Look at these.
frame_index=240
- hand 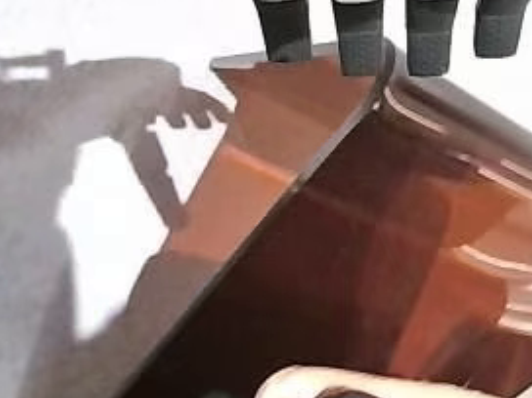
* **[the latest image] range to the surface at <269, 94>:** 0.593 metres.
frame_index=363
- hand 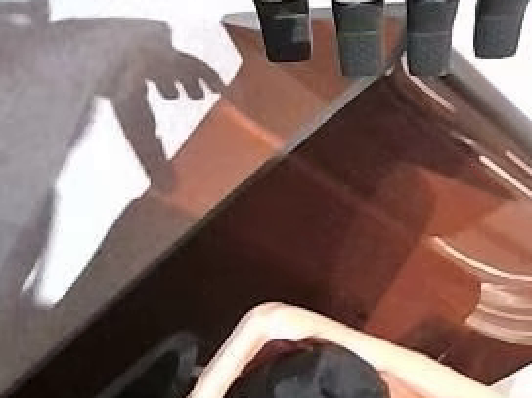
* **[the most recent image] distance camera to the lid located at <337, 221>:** 0.357 metres.
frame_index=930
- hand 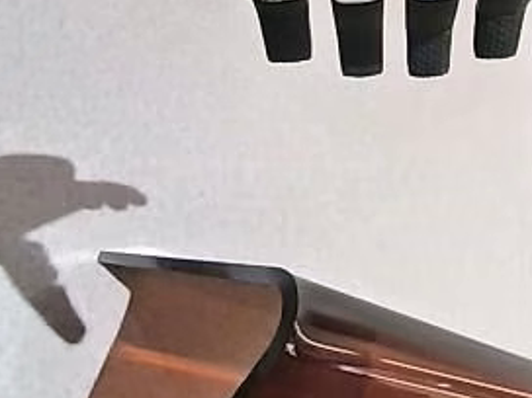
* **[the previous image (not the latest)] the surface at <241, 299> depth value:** 0.378 metres.
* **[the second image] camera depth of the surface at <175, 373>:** 0.291 metres.
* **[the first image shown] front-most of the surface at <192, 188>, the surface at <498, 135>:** The surface at <498, 135>.
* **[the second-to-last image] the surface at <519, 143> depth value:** 0.313 metres.
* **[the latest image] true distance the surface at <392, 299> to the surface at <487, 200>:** 0.242 metres.
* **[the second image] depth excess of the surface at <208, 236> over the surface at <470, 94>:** 0.060 metres.
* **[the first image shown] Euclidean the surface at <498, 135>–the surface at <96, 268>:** 0.364 metres.
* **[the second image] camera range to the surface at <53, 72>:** 0.530 metres.
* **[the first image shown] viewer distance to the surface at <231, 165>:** 0.598 metres.
